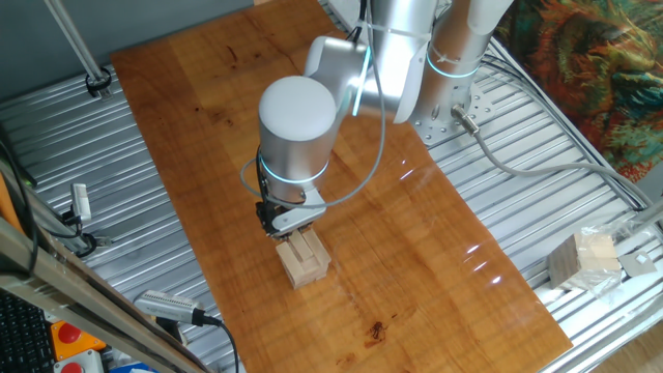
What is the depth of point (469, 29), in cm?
95.5
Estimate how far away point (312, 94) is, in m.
0.546
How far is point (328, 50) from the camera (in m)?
0.647
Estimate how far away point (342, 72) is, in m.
0.624
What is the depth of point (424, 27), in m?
0.624
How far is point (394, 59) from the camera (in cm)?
63.5
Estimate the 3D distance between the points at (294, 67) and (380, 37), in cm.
13.9
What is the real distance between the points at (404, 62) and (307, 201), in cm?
24.9
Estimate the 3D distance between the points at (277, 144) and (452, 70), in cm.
62.3
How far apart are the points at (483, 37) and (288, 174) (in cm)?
57.7
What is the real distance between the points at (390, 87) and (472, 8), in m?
0.374
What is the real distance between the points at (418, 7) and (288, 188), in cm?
29.8
